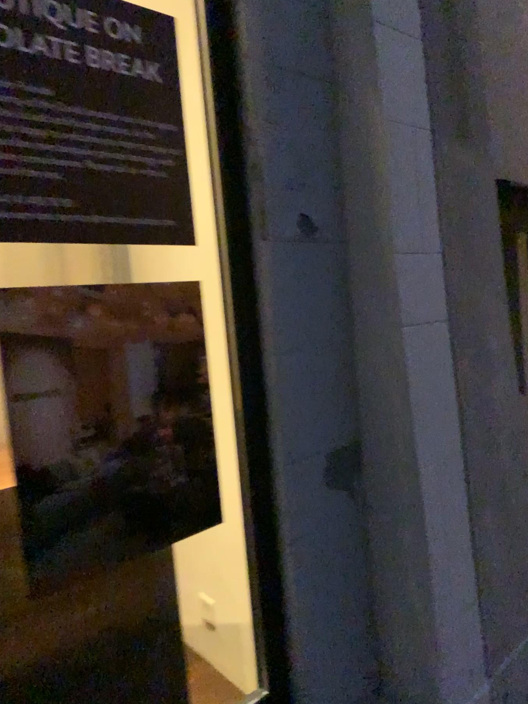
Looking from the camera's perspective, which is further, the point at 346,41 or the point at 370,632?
the point at 370,632

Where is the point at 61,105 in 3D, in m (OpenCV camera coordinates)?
(-0.41, -0.49, 1.24)

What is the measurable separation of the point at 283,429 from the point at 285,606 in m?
0.48

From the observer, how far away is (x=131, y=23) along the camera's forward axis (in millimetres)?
1361

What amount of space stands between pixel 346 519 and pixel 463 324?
0.75 metres

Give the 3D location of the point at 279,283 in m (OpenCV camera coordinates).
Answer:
(0.04, -0.18, 1.62)

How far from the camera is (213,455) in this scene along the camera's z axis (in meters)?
1.69

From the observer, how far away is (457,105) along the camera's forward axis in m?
2.03

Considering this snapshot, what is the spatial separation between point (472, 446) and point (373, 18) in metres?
1.32

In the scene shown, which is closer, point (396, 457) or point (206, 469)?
point (206, 469)

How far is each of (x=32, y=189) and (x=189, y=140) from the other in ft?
1.58

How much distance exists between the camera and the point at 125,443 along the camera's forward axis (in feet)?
4.43

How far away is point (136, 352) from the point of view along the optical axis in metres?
1.37

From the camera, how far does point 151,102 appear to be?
1395 millimetres

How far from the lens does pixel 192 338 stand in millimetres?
1488

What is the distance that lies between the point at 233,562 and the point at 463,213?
133 centimetres

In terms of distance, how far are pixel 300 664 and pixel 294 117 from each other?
1.47 meters

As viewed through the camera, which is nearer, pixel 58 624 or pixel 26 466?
pixel 26 466

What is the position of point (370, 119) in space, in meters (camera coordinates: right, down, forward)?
(0.29, -0.63, 1.69)

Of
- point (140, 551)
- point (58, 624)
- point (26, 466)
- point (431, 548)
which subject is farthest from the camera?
point (431, 548)

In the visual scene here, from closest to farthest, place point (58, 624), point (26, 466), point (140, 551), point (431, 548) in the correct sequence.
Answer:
point (26, 466)
point (58, 624)
point (140, 551)
point (431, 548)

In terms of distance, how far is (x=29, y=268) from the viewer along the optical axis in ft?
5.68

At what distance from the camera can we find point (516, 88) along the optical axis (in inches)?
133
